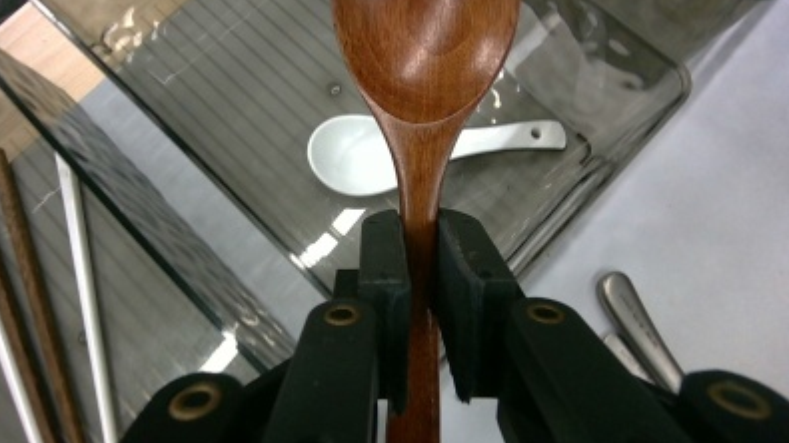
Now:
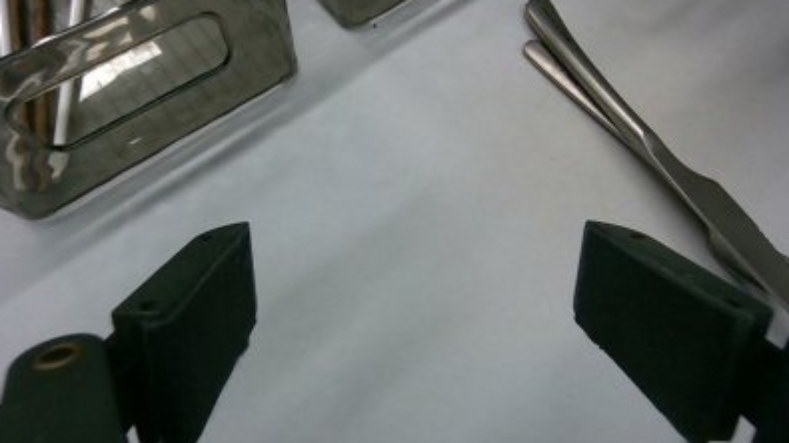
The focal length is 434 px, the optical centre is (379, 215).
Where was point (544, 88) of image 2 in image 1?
hidden
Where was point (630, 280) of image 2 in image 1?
on the gripper
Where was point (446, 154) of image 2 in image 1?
out of view
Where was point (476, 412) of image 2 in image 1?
out of view
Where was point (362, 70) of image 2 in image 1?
hidden
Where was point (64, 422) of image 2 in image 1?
on the gripper
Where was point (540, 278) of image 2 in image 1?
out of view
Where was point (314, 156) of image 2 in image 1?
out of view
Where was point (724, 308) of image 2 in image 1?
on the gripper
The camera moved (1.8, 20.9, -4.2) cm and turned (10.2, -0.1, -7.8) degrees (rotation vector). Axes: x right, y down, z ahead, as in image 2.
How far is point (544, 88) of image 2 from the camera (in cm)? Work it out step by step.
In image 1: hidden, so can't triangulate
Estimated depth ≈ 23.2 cm
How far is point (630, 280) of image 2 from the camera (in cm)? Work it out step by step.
In image 1: it moves with the camera, so can't triangulate
Estimated depth ≈ 8.1 cm
